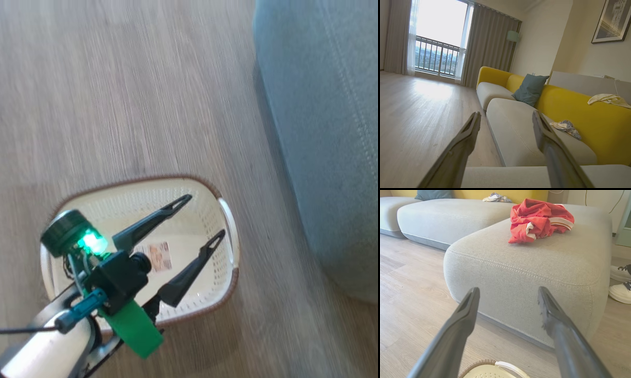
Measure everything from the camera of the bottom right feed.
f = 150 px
Any idea how wide the clothing located at (538,220) is?
118 millimetres
Camera distance of the seat located at (532,266)?
411 millimetres
Distance, the seat located at (532,266) to the clothing located at (538,220)?
147 millimetres
